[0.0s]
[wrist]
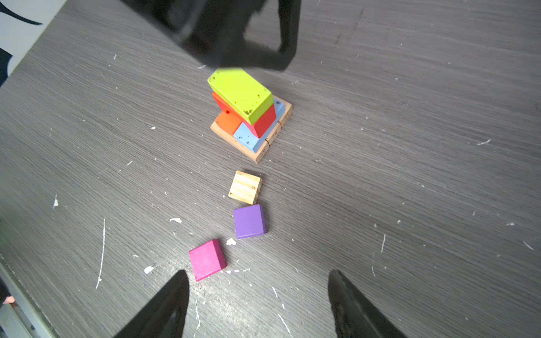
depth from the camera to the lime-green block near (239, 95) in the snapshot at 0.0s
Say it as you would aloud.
seventeen centimetres

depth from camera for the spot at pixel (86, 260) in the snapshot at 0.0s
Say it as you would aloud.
twenty-four centimetres

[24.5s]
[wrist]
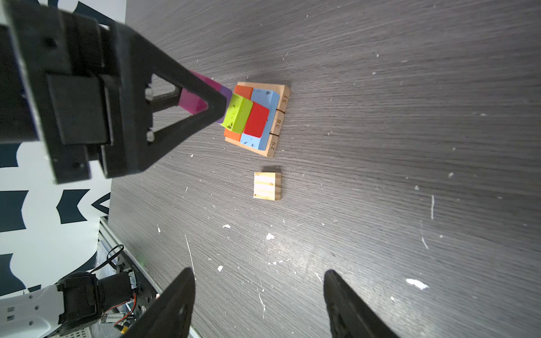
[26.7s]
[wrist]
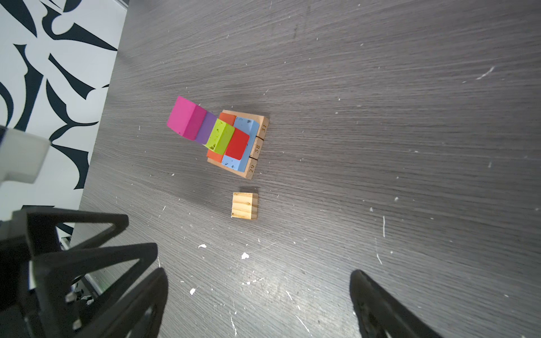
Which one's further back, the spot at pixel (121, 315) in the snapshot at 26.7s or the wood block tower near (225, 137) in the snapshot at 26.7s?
the wood block tower near (225, 137) in the snapshot at 26.7s

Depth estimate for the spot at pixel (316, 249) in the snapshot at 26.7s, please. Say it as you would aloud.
nineteen centimetres

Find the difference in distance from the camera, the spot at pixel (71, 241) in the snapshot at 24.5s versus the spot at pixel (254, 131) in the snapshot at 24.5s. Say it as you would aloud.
forty-one centimetres

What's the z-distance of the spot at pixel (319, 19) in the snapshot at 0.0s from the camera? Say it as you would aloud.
twenty-seven centimetres

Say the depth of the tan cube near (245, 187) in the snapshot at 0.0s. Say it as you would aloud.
twenty-one centimetres

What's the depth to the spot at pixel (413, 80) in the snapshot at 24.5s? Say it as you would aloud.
fifteen centimetres

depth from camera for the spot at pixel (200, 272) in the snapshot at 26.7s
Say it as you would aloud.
twenty-seven centimetres

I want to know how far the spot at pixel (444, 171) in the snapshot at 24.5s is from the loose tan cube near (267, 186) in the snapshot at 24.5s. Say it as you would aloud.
fifteen centimetres

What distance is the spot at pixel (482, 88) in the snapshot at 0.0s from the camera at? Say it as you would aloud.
twenty centimetres

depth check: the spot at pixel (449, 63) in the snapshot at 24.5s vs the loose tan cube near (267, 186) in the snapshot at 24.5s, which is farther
the loose tan cube near (267, 186) in the snapshot at 24.5s

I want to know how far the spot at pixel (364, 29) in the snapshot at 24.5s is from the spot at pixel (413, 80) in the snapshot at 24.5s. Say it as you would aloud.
six centimetres

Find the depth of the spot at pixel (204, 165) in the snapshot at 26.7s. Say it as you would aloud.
thirty centimetres

